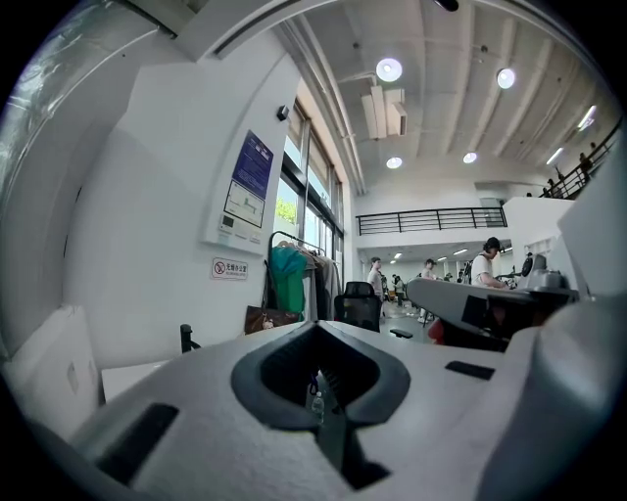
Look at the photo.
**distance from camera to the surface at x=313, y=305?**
103.5 cm

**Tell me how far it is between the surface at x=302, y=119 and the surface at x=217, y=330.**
408.8 cm

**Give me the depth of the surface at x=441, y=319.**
10.0 cm

